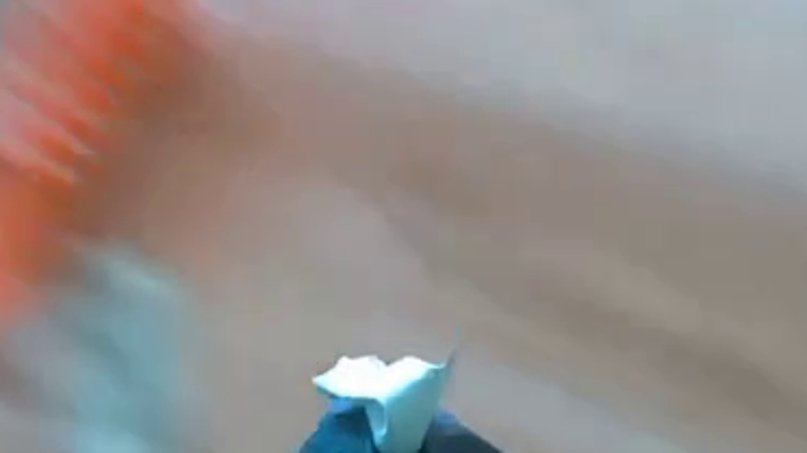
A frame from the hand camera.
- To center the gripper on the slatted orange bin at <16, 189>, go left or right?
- Left, that's it.
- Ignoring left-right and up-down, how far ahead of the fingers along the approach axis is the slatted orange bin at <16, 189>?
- I'd say 3.9 inches.
